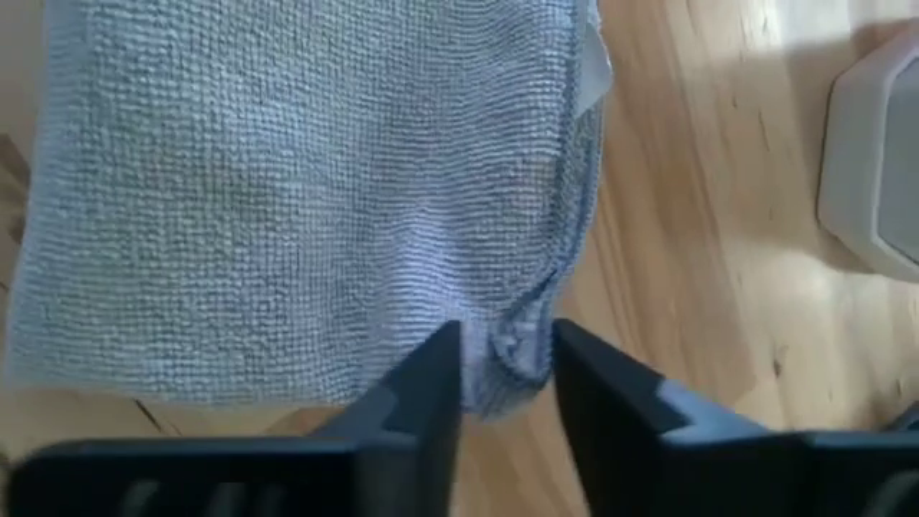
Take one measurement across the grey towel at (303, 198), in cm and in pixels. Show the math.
Physical size ~ 14.2 cm
Edges: (32, 189), (592, 209)
Size in the image = sqrt((592 - 32)**2 + (209 - 189)**2) = 560 px
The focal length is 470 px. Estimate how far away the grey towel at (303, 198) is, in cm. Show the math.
Depth = focal length * physical size / size in the image = 470 * 14.2 / 560 = 11.9 cm
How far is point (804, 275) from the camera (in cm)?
22.8
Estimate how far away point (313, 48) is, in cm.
12.6
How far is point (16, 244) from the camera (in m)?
0.121
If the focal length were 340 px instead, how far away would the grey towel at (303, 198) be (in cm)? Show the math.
Depth = focal length * physical size / size in the image = 340 * 14.2 / 560 = 8.6 cm
